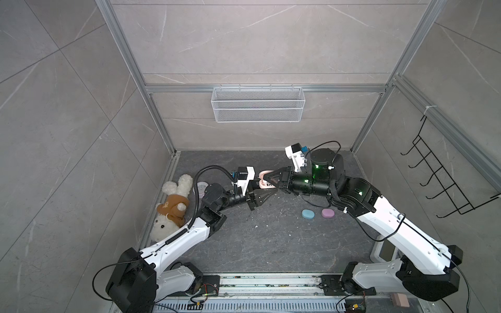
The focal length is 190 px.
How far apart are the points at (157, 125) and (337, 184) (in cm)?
101.6
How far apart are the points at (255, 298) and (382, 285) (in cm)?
43.6
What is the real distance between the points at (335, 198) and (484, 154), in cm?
50.5
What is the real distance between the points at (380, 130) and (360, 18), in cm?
56.0
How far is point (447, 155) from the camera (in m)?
0.678
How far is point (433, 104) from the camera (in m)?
0.720
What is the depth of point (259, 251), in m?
0.835
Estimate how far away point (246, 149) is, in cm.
124.2
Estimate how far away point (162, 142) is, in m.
1.162
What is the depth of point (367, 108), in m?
1.043
